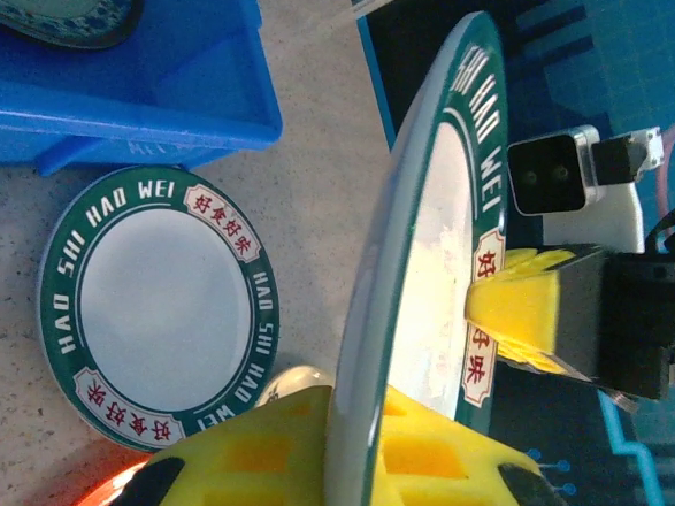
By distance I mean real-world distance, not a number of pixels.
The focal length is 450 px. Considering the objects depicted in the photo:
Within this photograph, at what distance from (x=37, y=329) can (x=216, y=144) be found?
13.2 cm

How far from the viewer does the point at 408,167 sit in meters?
0.07

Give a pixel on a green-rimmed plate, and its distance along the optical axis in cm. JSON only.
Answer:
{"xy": [154, 307], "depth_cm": 28.1}

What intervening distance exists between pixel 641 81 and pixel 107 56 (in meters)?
0.64

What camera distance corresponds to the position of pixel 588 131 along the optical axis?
0.23 metres

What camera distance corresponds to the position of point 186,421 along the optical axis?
275 millimetres

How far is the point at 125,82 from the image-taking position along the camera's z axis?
0.29 metres

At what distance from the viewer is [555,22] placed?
24.71 inches

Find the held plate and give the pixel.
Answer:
(426, 238)

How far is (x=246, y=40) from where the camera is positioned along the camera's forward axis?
0.27 m

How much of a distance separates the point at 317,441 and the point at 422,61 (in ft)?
2.45

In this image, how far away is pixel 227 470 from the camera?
0.06 meters

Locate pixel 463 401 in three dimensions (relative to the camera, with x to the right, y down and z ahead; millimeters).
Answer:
(53, 62, 187)

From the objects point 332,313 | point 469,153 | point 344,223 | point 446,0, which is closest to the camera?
point 469,153

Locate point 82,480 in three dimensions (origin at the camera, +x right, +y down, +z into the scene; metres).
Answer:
(-0.132, 0.117, 0.229)

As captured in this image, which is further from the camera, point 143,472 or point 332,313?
point 332,313

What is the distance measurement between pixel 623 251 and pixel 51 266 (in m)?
0.29

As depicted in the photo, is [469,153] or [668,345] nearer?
[469,153]

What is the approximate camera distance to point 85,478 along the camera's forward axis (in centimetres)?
23.0
